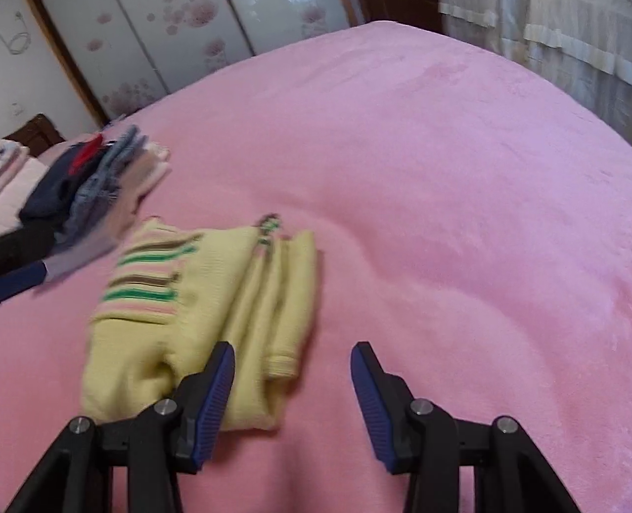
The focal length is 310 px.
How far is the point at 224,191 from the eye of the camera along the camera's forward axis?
1.230 feet

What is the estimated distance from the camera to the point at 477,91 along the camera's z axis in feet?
1.22

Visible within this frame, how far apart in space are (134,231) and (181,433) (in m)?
0.42

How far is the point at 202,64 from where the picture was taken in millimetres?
1712

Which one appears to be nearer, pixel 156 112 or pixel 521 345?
pixel 521 345

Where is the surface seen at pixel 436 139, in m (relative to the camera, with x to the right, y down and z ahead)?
(0.141, -0.136, 0.313)

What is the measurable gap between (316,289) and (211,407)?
0.463 ft

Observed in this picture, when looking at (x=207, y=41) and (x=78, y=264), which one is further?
(x=207, y=41)

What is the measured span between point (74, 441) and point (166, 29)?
234.5cm

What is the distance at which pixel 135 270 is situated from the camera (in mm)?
226

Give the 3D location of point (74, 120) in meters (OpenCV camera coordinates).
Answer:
(-1.786, -1.071, 1.569)

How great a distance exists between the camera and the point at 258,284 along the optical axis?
213 mm

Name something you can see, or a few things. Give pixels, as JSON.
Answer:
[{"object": "bed stand sliding wardrobe doors", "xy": [173, 13]}]

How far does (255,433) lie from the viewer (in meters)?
0.17

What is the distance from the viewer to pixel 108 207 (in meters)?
0.37

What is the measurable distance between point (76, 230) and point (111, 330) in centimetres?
27.9

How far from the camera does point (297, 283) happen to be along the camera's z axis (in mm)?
210

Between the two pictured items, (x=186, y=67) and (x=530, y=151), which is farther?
(x=186, y=67)
